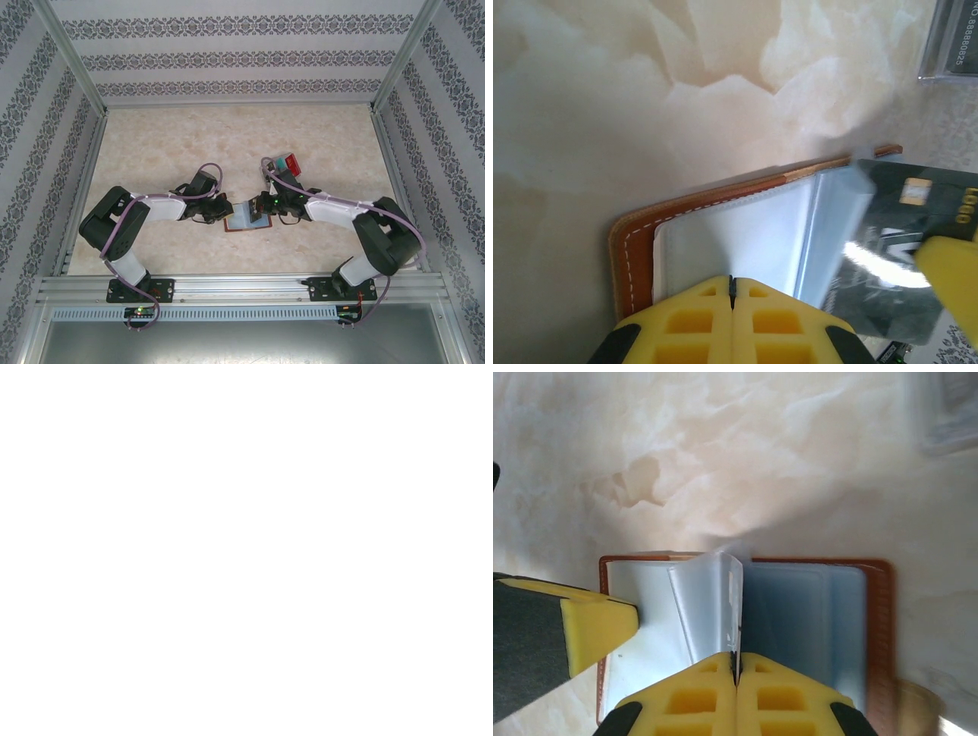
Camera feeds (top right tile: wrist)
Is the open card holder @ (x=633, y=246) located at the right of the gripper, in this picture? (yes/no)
No.
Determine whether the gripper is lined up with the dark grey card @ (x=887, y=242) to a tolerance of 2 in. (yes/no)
No.
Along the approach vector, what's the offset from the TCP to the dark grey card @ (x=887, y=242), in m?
0.032
